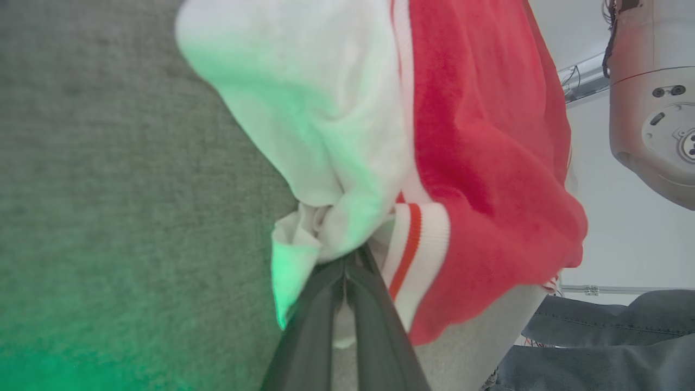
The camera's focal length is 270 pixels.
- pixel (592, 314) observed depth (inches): 27.3
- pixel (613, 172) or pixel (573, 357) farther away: pixel (613, 172)
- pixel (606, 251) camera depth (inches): 43.5
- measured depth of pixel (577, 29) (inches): 38.2
